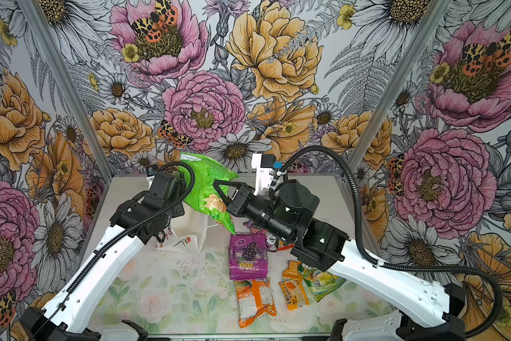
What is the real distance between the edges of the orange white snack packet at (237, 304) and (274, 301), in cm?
12.6
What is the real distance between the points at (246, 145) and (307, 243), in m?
0.754
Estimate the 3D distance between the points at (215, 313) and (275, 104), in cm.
80.6
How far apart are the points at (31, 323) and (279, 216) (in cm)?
43.5
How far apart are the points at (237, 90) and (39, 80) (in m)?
0.653
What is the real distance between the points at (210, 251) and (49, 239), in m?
0.552
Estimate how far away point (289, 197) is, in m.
0.428
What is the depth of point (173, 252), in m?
0.952
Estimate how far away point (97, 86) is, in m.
0.924
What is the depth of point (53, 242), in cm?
84.6
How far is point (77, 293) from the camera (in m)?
0.408
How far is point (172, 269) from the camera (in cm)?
91.8
